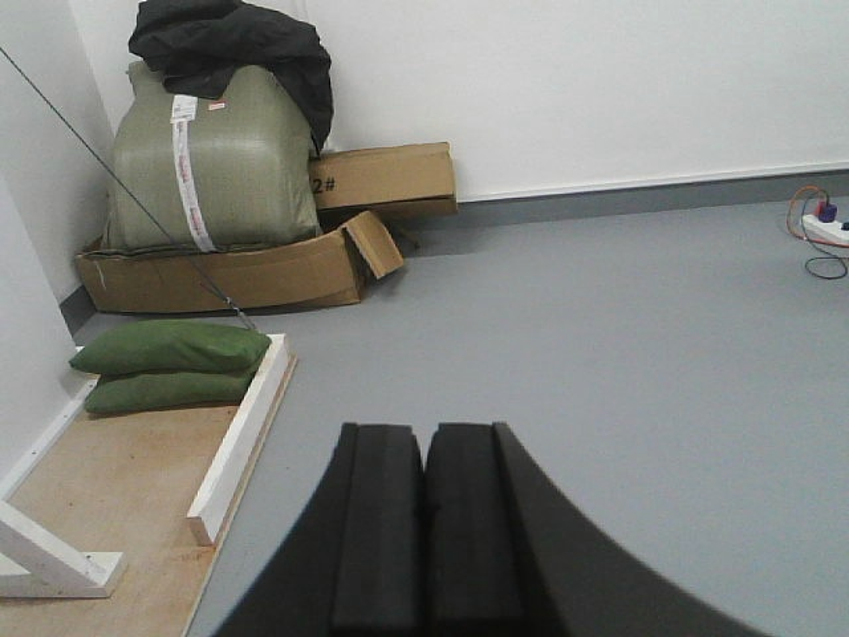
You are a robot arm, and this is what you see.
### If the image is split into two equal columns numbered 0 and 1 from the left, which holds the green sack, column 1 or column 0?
Column 0.

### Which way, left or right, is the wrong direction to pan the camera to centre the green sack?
Right.

